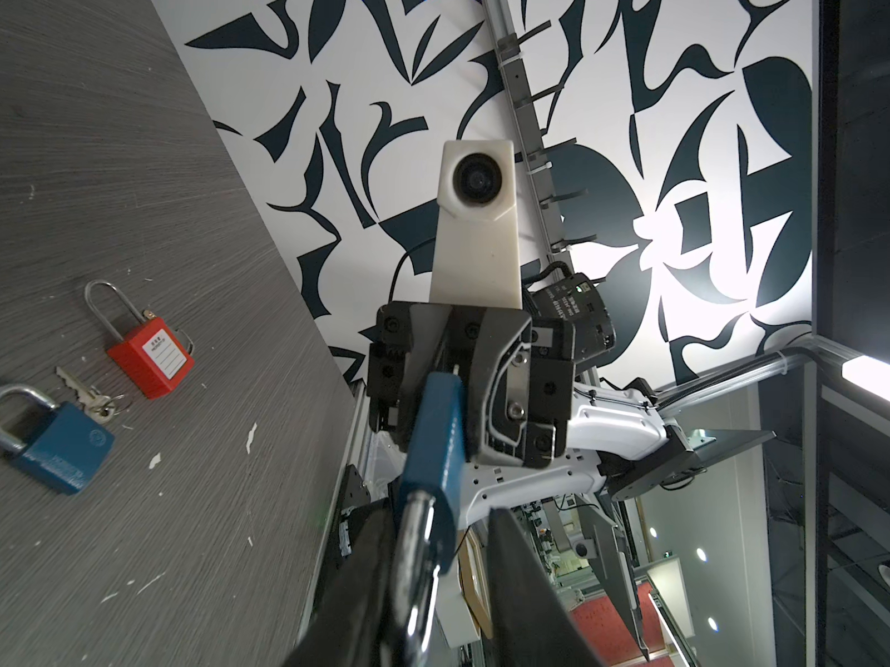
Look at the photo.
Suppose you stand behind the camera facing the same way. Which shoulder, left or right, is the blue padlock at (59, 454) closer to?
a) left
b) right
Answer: a)
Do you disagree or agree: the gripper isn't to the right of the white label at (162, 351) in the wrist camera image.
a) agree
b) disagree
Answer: b)
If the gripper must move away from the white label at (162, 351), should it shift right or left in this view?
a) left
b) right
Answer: b)
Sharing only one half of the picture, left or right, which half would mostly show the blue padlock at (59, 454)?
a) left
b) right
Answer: a)
